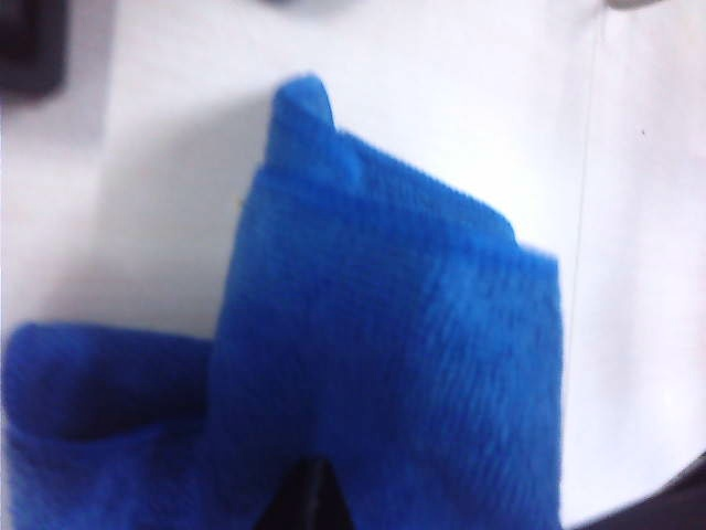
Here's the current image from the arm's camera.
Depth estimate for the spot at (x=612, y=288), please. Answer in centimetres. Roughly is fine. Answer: approx. 35 cm
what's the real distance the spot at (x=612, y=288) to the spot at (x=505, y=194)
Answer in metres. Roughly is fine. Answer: approx. 0.15 m
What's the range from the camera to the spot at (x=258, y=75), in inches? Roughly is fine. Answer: approx. 6 in
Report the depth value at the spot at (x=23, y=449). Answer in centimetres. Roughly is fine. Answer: approx. 9 cm
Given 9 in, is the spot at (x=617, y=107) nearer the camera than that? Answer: no
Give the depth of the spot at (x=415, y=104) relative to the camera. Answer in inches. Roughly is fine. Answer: approx. 8 in
